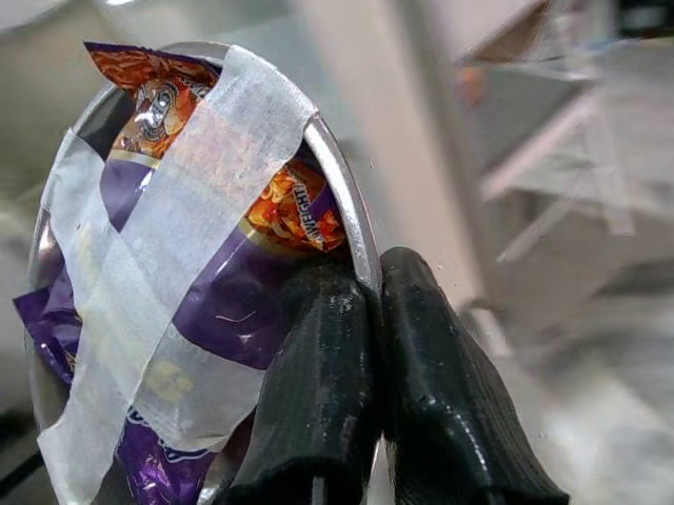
Find the depth of the spot at pixel (375, 116). Use metres. Digits only.
Answer:
0.421
Find the depth of the spot at pixel (353, 82). Use metres. Digits only.
Answer:
0.392
Find the depth of the spot at pixel (519, 100). Use metres. Digits only.
Answer:
0.866
Find the depth of the spot at pixel (106, 367). Use metres. Digits only.
Answer:
0.130
Find the depth of the spot at pixel (257, 183). Use metres. Digits only.
Answer:
0.096
Find the depth of the spot at pixel (230, 185). Use metres. Digits only.
Answer:
0.100
From where this photo was taken, how far away is the spot at pixel (220, 303) (metres)? Digits only.
Answer:
0.105
